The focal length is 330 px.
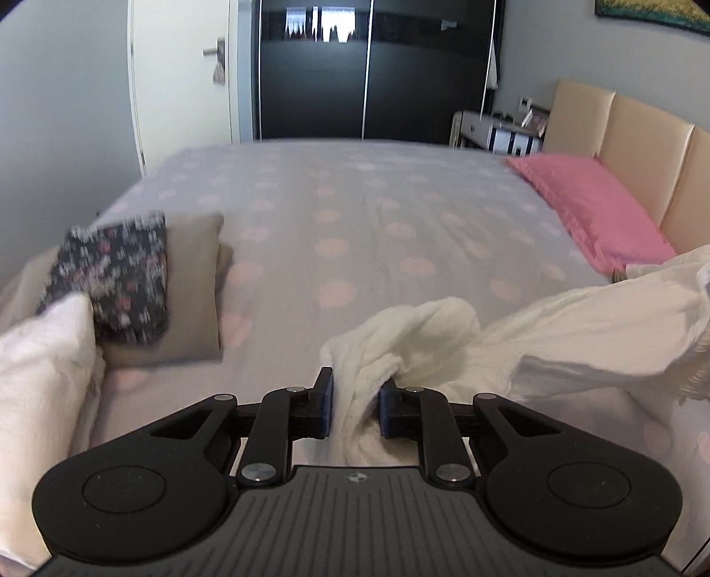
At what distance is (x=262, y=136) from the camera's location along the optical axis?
207.8cm

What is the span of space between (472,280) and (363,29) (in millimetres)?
2068

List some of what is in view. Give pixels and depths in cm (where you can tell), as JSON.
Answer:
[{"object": "bed", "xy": [355, 213], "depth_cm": 80.9}, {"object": "white crinkled garment", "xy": [555, 337]}, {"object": "white door", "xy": [182, 76], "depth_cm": 162.8}, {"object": "dark wardrobe", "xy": [373, 71], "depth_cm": 186.7}]

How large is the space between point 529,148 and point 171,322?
6.218ft

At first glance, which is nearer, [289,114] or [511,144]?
[511,144]

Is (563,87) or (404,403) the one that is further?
(563,87)

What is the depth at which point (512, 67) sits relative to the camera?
1702mm

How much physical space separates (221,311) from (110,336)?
191 mm

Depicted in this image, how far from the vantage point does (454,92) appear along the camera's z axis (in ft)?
6.51

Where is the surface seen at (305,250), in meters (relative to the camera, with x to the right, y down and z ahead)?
(-0.107, -0.104, 0.665)

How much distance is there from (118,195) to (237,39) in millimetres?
1310

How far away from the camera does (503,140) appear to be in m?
1.55

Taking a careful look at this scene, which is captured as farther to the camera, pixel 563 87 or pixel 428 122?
pixel 428 122

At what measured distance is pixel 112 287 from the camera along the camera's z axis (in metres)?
0.40

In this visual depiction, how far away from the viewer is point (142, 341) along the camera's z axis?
38.4 cm

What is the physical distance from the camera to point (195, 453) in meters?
0.06

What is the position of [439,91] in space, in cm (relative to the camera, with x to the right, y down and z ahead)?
(58.7, -150.7, 198.0)

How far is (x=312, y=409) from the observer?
100 millimetres
